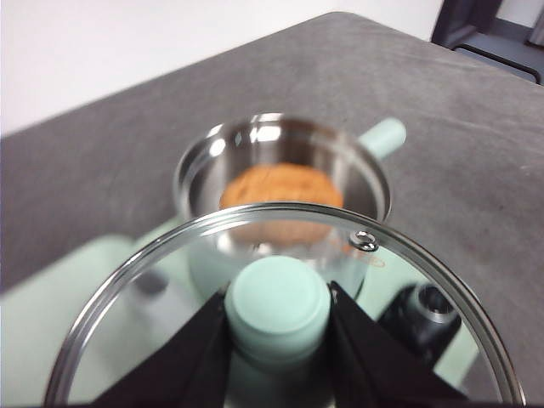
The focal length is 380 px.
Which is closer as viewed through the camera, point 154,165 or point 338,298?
point 338,298

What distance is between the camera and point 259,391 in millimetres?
107

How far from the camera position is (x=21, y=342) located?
0.24 m

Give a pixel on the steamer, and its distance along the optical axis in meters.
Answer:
(280,140), 0.339 meters

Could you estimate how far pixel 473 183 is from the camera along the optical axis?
510 mm

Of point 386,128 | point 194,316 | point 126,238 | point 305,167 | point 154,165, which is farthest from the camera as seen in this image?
point 154,165

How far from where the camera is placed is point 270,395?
0.351 ft

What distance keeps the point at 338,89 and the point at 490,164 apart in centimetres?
26.3

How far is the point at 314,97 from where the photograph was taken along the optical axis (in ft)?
2.07

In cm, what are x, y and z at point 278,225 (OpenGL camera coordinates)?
(0.0, -1.1, -19.6)

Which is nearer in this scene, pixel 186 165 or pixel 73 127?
pixel 186 165

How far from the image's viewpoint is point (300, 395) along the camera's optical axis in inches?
4.22

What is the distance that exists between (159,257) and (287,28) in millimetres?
752

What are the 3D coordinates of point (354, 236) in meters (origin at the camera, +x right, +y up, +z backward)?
(0.037, -0.016, -0.190)

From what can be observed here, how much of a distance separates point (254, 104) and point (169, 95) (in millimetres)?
132

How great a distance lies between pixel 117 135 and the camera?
52.6 centimetres

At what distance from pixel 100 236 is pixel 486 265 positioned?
411 mm

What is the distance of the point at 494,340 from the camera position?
0.14 m
